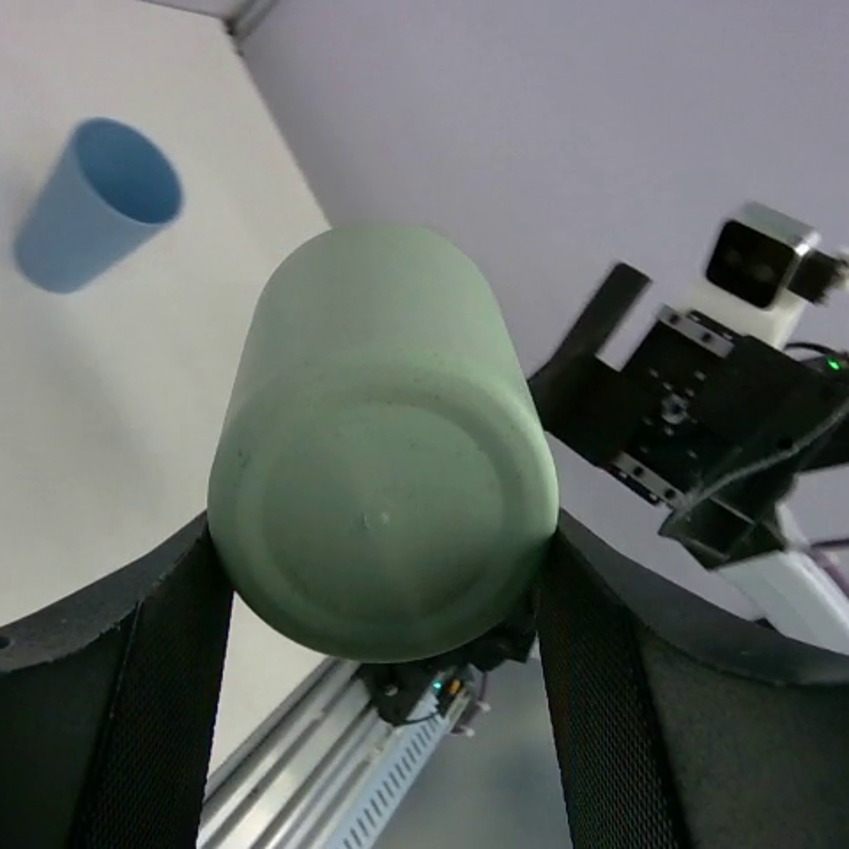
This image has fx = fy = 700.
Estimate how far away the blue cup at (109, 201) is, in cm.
54.8
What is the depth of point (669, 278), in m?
0.776
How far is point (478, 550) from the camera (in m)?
0.121
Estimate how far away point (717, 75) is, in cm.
68.8
